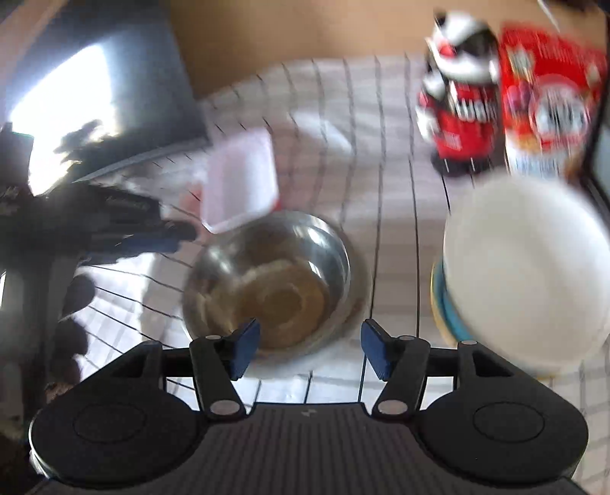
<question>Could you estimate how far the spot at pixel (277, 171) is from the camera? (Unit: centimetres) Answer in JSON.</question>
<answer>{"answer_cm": 44.0}</answer>
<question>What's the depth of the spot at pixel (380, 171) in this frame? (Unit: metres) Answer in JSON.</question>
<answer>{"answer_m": 0.415}</answer>
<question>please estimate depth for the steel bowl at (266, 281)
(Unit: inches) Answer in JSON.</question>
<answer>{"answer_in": 12.3}</answer>
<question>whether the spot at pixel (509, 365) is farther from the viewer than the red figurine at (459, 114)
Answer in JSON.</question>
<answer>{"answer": false}</answer>
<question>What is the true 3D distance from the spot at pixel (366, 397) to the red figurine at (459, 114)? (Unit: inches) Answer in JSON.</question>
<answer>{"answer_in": 13.2}</answer>
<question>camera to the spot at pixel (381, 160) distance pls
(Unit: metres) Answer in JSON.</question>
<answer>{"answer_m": 0.418}</answer>
